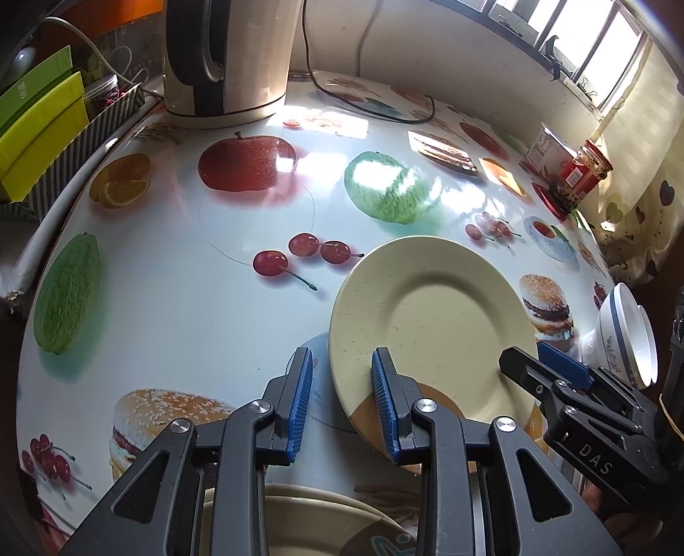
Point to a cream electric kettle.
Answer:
[228,57]

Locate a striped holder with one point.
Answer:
[72, 147]

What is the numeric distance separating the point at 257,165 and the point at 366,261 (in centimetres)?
12.5

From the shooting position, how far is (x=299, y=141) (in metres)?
0.220

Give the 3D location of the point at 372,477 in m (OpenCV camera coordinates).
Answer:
(0.016, 0.103, 0.108)

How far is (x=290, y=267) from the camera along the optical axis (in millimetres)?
156

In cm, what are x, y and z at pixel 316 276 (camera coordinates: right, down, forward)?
(-1.5, -0.1, 15.7)

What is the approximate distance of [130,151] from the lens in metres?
0.176

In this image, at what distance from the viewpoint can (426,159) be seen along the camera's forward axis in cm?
25.7

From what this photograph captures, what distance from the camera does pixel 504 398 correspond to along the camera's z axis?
0.131 meters

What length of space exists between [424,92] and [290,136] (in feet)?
1.191

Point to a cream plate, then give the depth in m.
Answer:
[436, 318], 0.151 m

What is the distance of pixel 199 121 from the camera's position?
19.8 centimetres

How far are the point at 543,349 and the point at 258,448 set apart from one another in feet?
0.660

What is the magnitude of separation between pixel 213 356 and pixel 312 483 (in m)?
0.082

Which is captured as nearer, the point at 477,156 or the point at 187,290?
the point at 187,290

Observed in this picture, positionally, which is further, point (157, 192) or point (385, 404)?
point (157, 192)

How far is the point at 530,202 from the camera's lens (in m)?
0.290

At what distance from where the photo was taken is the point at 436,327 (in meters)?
0.148
